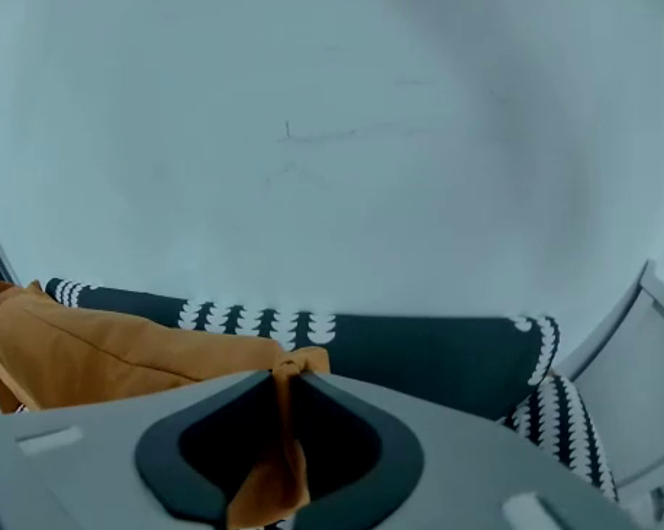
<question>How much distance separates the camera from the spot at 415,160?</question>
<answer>About 27.7 cm.</answer>
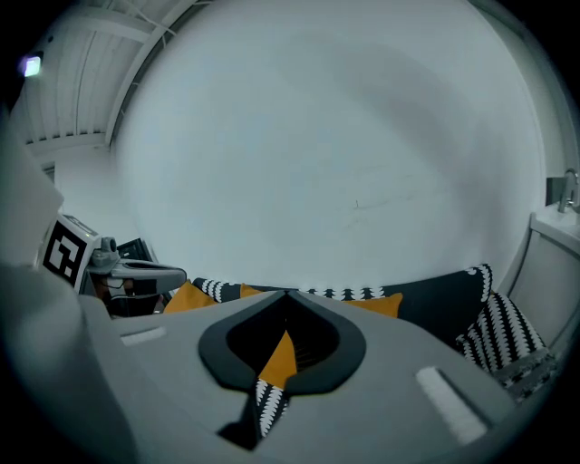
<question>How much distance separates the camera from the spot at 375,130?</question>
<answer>About 29.1 cm.</answer>
